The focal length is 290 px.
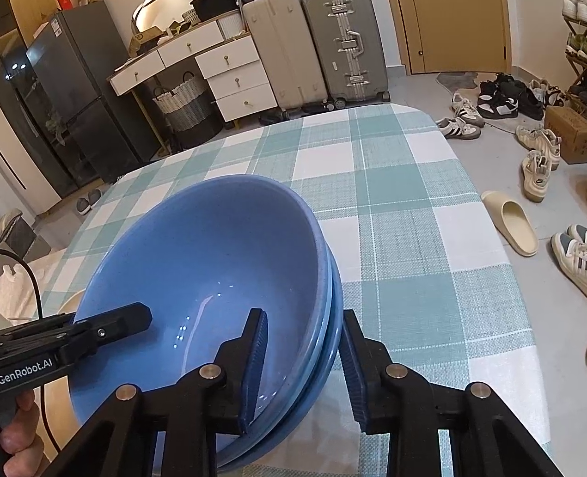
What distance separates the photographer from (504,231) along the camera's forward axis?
659 mm

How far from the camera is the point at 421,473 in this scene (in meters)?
0.038

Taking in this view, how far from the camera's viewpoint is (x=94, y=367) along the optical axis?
138mm

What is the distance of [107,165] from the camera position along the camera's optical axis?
179.5 centimetres

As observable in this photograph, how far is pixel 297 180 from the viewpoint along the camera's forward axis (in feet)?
1.084

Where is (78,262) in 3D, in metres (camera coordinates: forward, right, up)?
(0.387, -0.376, -0.038)

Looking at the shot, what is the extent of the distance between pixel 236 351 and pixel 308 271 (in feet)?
0.216

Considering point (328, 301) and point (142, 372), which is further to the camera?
point (142, 372)

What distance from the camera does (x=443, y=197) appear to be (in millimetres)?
248

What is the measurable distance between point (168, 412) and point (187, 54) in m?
1.716

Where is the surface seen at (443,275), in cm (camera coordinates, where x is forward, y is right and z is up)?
(19.4, 11.4, -2.7)

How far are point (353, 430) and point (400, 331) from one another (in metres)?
0.074

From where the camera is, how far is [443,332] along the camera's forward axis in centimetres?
16.4

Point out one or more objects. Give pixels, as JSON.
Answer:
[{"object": "dark fridge", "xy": [69, 89]}]

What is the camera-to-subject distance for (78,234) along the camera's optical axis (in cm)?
46.9

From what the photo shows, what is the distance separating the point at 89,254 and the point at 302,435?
1.431 ft

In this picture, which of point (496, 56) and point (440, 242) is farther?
point (496, 56)

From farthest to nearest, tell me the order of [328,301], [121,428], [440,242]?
[440,242], [328,301], [121,428]
